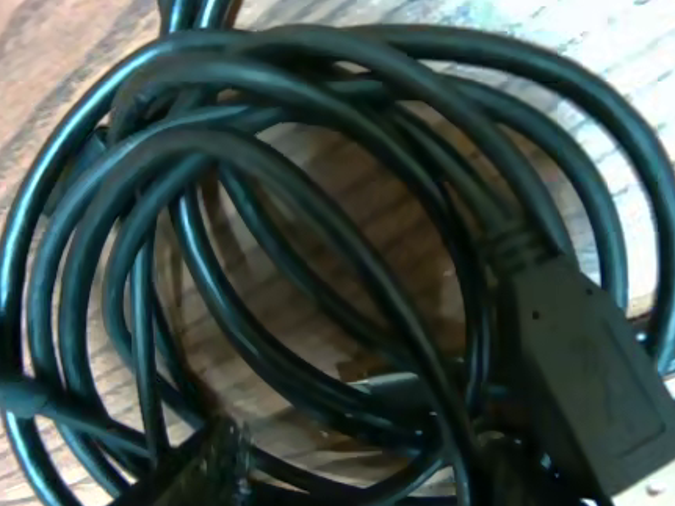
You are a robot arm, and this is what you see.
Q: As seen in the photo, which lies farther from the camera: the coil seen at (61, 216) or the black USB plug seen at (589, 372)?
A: The coil
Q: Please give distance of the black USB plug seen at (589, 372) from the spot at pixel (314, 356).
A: 0.059m
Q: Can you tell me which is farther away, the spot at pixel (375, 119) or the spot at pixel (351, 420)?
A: The spot at pixel (351, 420)
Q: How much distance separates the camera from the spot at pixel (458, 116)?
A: 0.077m
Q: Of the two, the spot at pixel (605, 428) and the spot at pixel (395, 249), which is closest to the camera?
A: The spot at pixel (605, 428)
